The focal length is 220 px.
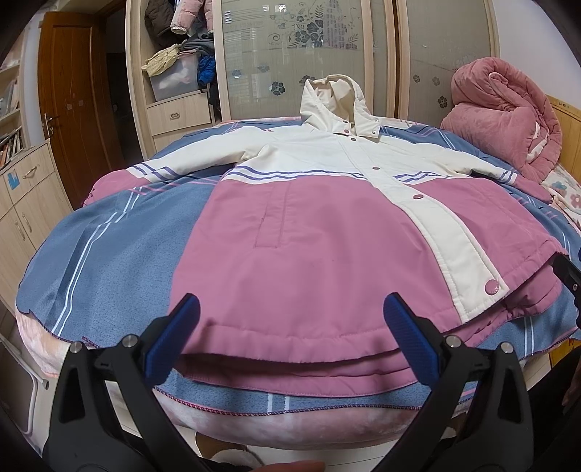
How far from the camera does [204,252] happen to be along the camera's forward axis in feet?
0.66

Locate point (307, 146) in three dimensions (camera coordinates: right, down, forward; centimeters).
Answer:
(3.5, -19.0, 47.4)

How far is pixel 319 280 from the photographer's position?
6.82 inches

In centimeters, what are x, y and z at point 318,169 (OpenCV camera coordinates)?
(4.8, -11.1, 38.7)

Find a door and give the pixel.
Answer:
[73,102]

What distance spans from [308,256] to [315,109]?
0.57 metres

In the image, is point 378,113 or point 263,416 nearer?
point 263,416

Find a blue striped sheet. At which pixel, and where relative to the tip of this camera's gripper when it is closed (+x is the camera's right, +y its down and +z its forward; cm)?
(109, 254), offset (-23.1, -0.5, 8.3)

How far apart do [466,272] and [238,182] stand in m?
0.31

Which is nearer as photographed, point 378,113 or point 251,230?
point 251,230

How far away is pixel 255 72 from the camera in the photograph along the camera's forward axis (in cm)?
93.5

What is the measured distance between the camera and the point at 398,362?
0.14 m

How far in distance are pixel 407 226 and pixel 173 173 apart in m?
0.39

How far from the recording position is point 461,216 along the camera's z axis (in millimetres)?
211

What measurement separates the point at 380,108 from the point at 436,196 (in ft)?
3.41

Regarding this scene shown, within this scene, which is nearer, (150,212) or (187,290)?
(187,290)

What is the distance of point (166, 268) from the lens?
199 millimetres

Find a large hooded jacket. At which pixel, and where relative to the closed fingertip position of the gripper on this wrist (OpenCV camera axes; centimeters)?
(309, 232), offset (1.8, -3.3, 8.9)

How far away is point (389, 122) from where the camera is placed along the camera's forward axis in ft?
3.04

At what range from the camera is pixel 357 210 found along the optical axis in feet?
0.74
